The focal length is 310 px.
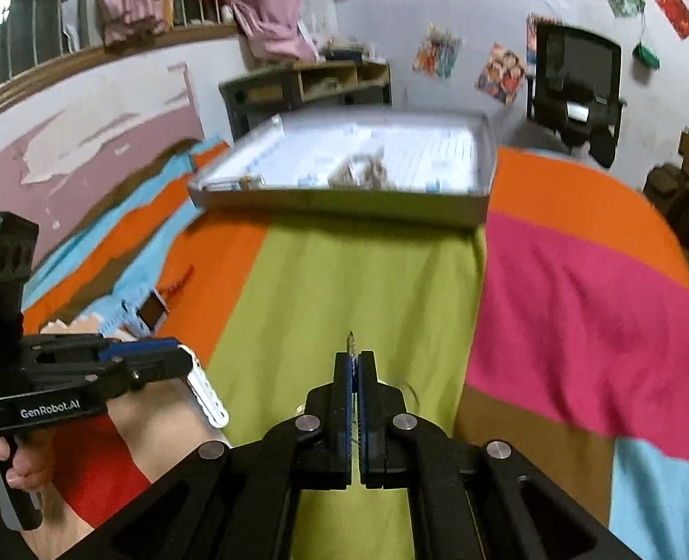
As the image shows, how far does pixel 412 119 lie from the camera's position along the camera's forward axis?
41.5 centimetres

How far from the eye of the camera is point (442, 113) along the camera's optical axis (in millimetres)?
392

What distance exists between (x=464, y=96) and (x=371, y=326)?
205.9 cm

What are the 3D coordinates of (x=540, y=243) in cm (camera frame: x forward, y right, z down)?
(23.8, 17.8, -3.4)

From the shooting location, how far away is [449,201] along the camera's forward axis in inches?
9.05

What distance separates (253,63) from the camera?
1.171 metres

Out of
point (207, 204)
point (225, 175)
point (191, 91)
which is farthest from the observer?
point (191, 91)

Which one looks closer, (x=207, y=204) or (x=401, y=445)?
(x=401, y=445)

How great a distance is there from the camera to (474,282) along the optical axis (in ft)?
0.783

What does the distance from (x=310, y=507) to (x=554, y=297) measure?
9.76 inches

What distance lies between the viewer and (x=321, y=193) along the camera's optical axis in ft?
0.878

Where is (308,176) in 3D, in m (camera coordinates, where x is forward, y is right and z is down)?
(0.345, -0.043, -0.121)

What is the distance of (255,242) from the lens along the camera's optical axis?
1.007 ft

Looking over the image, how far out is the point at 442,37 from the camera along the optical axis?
4.816 ft

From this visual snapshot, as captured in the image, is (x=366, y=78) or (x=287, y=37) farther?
(x=366, y=78)

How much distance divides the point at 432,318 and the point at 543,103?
1592 millimetres

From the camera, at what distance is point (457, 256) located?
250 mm

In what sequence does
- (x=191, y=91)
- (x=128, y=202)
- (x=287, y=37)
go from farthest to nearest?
(x=287, y=37), (x=191, y=91), (x=128, y=202)

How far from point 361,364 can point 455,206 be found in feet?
0.566

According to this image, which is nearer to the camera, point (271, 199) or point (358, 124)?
point (271, 199)

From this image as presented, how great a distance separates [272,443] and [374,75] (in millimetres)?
1995

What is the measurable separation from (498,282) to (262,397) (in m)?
0.212

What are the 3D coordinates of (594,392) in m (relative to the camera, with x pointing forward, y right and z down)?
(0.173, 0.201, 0.090)
